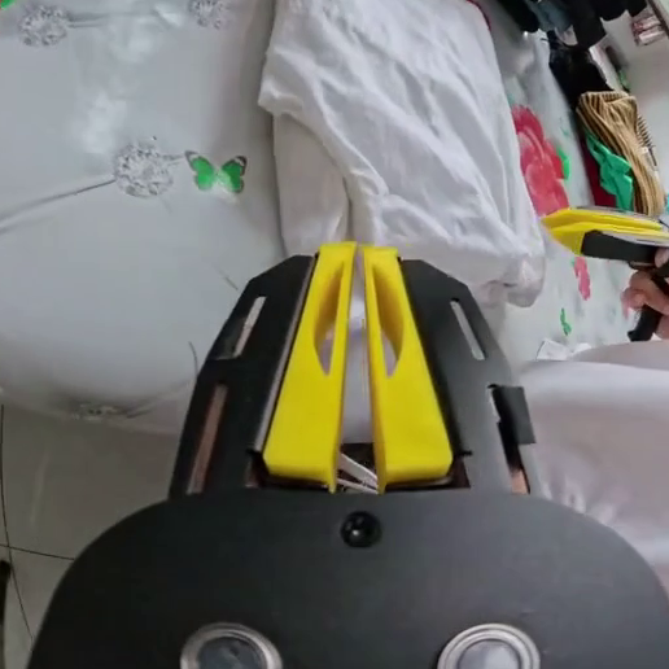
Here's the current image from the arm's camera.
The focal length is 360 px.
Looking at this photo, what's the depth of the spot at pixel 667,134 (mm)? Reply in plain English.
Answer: Roughly 1266 mm from the viewpoint.
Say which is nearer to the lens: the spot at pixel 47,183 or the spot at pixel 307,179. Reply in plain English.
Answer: The spot at pixel 47,183 is nearer.
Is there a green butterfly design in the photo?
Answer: Yes, there is.
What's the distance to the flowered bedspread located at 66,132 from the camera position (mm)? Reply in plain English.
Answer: It's 148 mm away.
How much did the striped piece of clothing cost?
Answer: The photo can't show that.
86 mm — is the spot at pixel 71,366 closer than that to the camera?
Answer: no
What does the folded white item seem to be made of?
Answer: Fabric
